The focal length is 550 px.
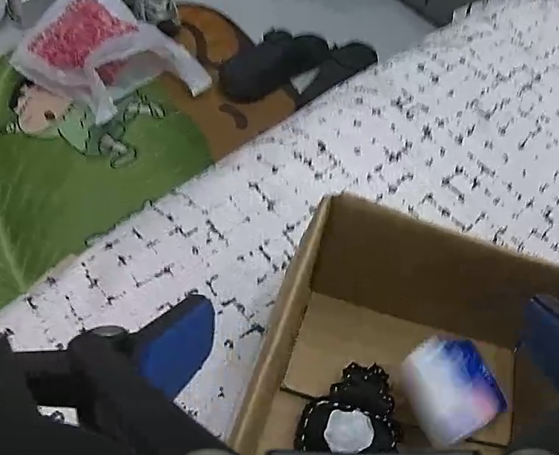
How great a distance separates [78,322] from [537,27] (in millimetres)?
582

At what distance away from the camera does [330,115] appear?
1.450 feet

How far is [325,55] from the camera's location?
46.03 inches

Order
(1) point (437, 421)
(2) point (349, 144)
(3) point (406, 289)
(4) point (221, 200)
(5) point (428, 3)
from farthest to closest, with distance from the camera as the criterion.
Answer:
(5) point (428, 3)
(2) point (349, 144)
(4) point (221, 200)
(3) point (406, 289)
(1) point (437, 421)

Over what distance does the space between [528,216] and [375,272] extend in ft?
0.57

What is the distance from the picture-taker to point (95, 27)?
3.300ft

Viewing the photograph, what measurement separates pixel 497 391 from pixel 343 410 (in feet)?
0.28

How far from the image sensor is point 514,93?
1.605 feet

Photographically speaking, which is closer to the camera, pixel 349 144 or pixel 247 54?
pixel 349 144

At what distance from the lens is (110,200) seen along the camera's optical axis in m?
0.93

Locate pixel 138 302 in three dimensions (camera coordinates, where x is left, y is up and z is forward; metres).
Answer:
(0.086, -0.046, 0.327)

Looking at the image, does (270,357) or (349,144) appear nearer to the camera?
(270,357)

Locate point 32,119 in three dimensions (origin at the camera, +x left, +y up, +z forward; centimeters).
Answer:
(49.5, 19.8, 99.9)

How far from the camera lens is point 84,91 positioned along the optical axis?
99.7cm

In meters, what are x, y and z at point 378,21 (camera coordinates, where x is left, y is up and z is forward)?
(-0.254, 0.543, 1.374)

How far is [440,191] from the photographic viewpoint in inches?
16.48

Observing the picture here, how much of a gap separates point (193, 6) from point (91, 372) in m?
1.32

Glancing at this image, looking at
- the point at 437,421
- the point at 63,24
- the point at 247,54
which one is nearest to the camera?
the point at 437,421

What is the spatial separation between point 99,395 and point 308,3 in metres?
1.44

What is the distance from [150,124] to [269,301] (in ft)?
2.48

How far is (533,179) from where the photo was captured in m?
0.43

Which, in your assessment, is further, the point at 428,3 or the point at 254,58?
the point at 428,3

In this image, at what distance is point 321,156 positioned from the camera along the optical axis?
412 millimetres
